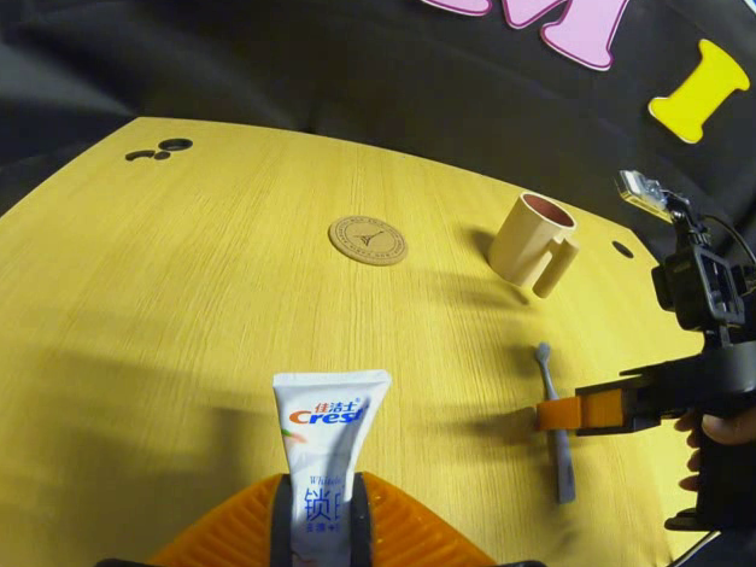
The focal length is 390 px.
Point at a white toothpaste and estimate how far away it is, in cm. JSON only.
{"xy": [330, 402], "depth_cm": 12.9}
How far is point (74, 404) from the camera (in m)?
0.209
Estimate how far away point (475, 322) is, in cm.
35.9
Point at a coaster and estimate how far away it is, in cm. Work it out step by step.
Pixel: (368, 239)
Edges: (331, 229), (406, 251)
Span in the image = √((406 − 331)² + (251 − 229)²) = 78 px
Physical span ≈ 8.9 cm
Distance from the camera = focal length × physical span / span in the image = 390 × 8.9 / 78 = 44.5 cm
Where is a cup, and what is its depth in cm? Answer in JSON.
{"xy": [534, 249], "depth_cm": 38.4}
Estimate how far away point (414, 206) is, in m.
0.500
